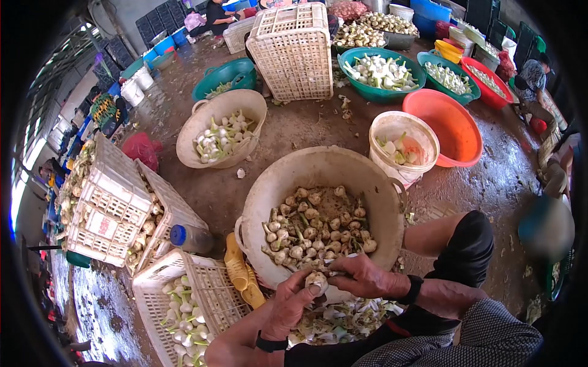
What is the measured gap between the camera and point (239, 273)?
24.32 inches

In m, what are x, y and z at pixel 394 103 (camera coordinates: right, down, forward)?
(0.584, -0.535, 0.963)

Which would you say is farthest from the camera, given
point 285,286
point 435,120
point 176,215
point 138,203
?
point 435,120

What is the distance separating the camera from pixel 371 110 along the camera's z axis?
0.961 metres

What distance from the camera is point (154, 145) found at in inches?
48.84

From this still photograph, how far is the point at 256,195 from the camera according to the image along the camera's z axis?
66.1 centimetres

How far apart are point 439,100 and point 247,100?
1.141 m

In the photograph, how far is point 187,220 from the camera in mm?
668

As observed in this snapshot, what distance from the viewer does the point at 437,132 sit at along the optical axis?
865mm

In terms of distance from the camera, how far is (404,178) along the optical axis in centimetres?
58.3

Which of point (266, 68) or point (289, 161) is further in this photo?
point (266, 68)

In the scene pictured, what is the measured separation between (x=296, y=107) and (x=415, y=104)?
2.307ft

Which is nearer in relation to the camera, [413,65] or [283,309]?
[283,309]

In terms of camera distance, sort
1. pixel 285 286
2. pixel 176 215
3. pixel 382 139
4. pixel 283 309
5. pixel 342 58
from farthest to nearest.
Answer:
pixel 342 58, pixel 382 139, pixel 176 215, pixel 285 286, pixel 283 309

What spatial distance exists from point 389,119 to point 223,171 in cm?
82.7

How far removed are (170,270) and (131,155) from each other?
2.413 ft

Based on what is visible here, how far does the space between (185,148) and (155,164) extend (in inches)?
9.63

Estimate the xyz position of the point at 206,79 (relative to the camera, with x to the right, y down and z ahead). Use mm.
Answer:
(-778, -924, 1227)

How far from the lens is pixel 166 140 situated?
1.222 meters

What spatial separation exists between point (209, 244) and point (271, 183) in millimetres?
353

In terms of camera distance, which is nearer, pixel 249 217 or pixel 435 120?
pixel 249 217

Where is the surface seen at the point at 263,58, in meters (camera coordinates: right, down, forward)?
(-0.168, -0.608, 0.705)

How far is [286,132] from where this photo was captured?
97.3cm
